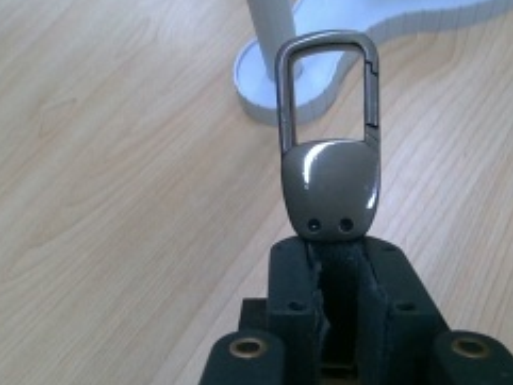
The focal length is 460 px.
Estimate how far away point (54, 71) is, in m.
0.296
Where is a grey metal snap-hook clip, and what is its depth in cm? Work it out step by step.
Position in the image: (331, 169)
Edges: (326, 32), (332, 241)
Apparent size = √((332 - 326)² + (241 - 32)²) = 209 px
Real size ≈ 4.9 cm
Distance = focal length · real size / apparent size = 460 · 4.9 / 209 = 10.8 cm
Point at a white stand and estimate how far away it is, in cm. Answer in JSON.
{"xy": [390, 15], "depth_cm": 25.8}
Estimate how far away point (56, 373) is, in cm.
22.6
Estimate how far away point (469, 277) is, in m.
0.215
